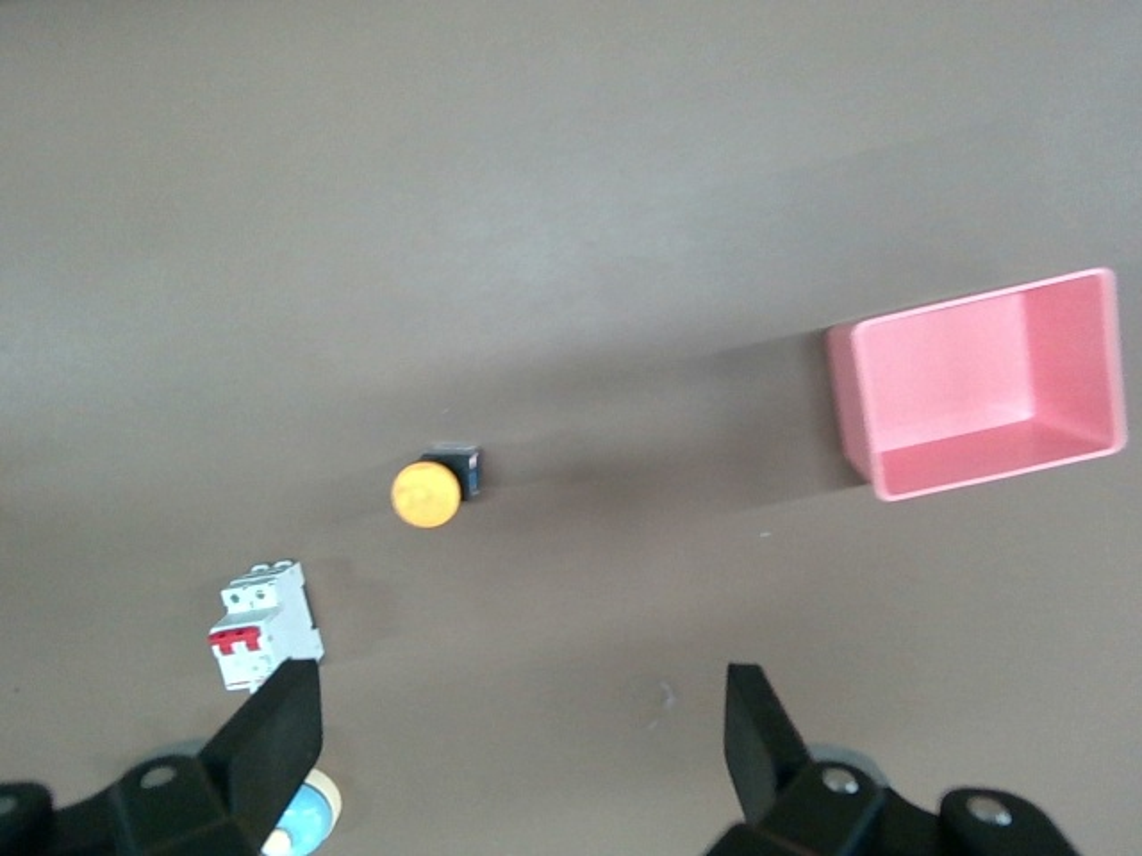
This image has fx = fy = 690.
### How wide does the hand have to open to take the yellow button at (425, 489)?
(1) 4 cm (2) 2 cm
1

